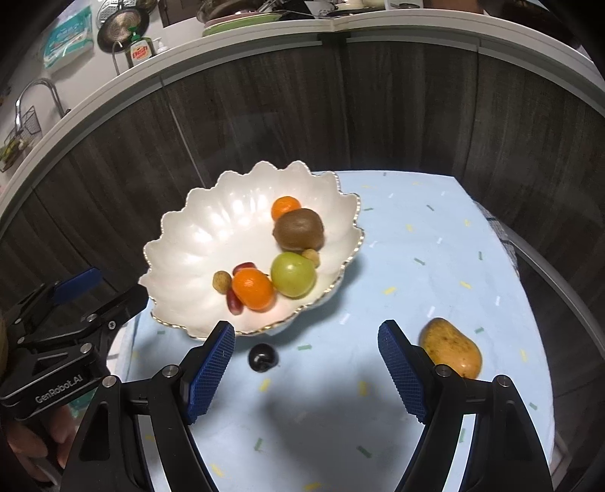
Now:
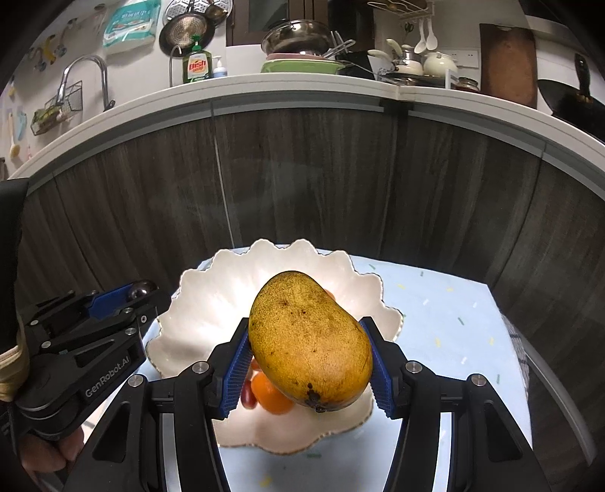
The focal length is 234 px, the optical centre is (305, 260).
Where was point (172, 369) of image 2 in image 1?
[164, 295]
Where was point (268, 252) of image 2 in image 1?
[233, 180]
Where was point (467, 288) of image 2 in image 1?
[435, 181]
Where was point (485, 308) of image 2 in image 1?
[454, 195]
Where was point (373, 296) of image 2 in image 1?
[332, 190]
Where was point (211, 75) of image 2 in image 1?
[155, 56]
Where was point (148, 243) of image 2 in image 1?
[130, 215]
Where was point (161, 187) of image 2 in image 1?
[131, 161]
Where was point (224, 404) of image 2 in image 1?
on the gripper
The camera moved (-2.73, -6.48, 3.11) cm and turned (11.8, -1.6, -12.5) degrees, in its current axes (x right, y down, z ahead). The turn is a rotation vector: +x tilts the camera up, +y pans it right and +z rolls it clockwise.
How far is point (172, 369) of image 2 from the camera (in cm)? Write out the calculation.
In image 1: (164, 295)
Lens distortion: too large to triangulate
Depth by eye ≈ 20.3 cm
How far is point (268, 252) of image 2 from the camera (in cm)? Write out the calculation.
In image 1: (233, 180)
Lens distortion: too large to triangulate
Depth by eye ≈ 34.4 cm
